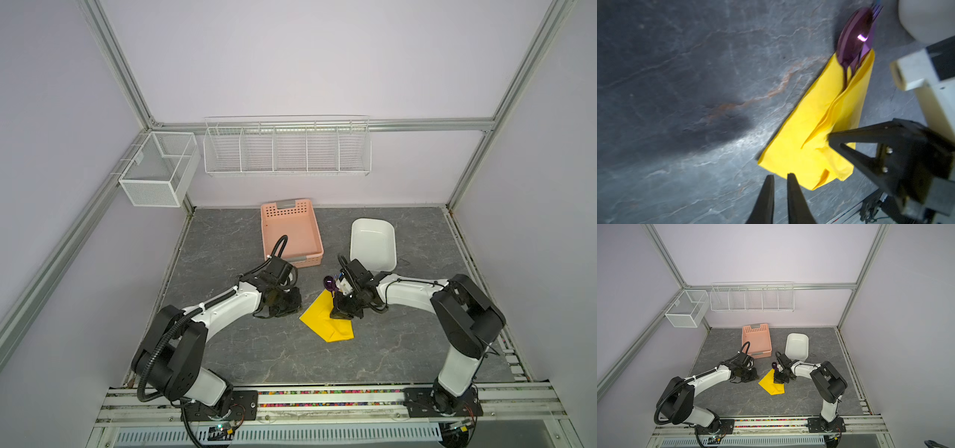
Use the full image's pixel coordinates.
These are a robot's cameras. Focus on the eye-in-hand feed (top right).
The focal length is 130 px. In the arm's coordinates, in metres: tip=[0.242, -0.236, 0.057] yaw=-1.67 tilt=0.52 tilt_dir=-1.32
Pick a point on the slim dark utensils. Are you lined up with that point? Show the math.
Slim dark utensils: pixel (854, 38)
Going straight down, the gripper lands at: (756, 150)
Gap right in the image ≈ 0.106 m
Gap up in the image ≈ 0.105 m
Image right, in the arm's axes = (cos(yaw), sin(yaw)) = (cos(-1.67), sin(-1.67)) = (-0.099, -0.995)
Image up, in the arm's axes = (-sin(yaw), cos(yaw)) = (0.995, -0.099)
Move = gap right × image right + gap up × image up = 0.106 × (-0.099, -0.995) + 0.105 × (0.995, -0.099) = (0.094, -0.116) m
New position = tip + move = (0.242, -0.236) + (0.094, -0.116) = (0.336, -0.352) m
Length of the move = √(0.094² + (-0.116)²) = 0.149 m
Lined up (within 0.02 m)? 0.149 ≥ 0.02, so no
